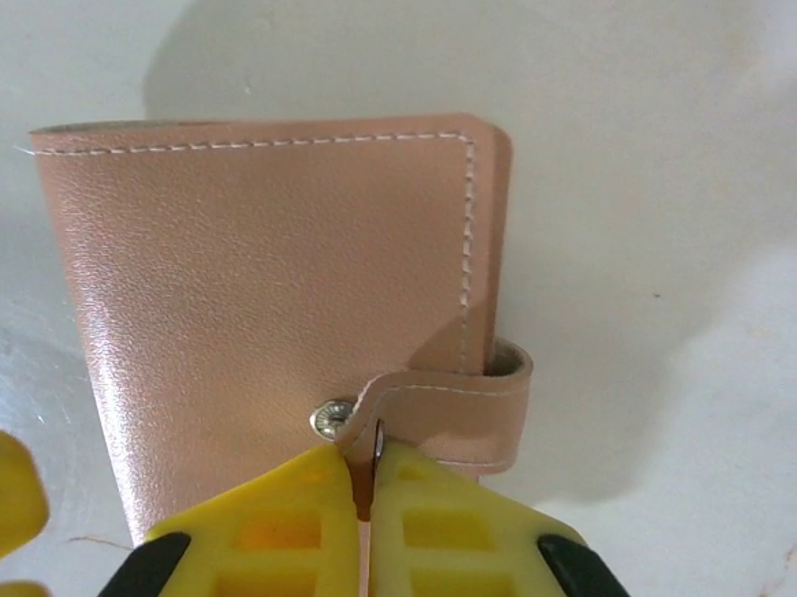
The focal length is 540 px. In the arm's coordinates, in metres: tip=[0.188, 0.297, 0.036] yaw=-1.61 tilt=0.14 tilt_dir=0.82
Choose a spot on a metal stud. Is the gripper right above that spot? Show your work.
Metal stud: at (332, 418)
Going straight down, the gripper lands at: (375, 404)
Gap right in the picture: about -0.006 m
Gap up in the picture: about 0.009 m (measured in the arm's xy plane; from this camera angle, the point appears below the landing spot)
Picture right, in the arm's axes = (cos(yaw), sin(yaw)) = (cos(-1.61), sin(-1.61)) = (-0.039, -0.999)
Picture up, in the arm's axes = (-sin(yaw), cos(yaw)) = (0.999, -0.039)
Move = gap right * picture right + gap up * picture up = -0.006 * (-0.039, -0.999) + 0.009 * (0.999, -0.039) = (0.009, 0.006) m
New position = tip + move = (0.188, 0.297) + (0.009, 0.006) = (0.197, 0.303) m
Length of the move = sqrt(0.009^2 + 0.006^2) = 0.011 m
Lined up (within 0.02 m)? 0.011 < 0.02, so yes
